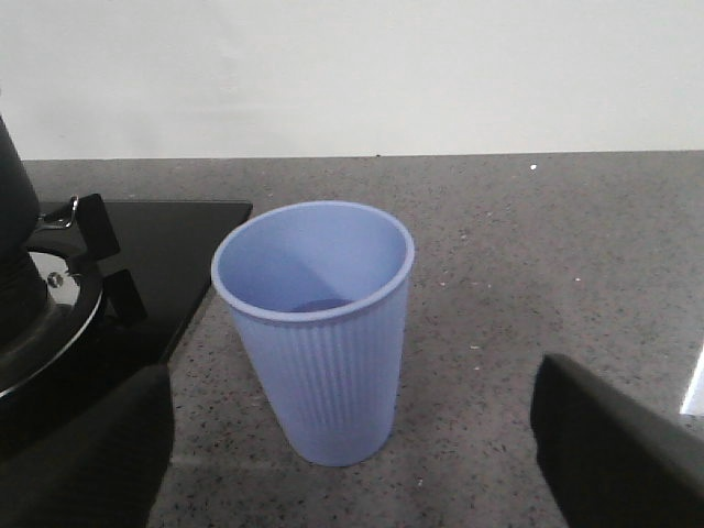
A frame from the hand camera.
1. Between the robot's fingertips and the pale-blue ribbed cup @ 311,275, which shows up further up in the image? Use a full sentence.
In the image, the pale-blue ribbed cup @ 311,275 appears further up.
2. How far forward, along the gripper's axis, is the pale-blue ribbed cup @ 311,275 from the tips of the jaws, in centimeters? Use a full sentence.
The axial distance from the jaws to the pale-blue ribbed cup @ 311,275 is 15 cm.
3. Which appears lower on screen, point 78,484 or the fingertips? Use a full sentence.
Point 78,484 is lower in the camera image.
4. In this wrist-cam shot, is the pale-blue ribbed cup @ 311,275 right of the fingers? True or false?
False.
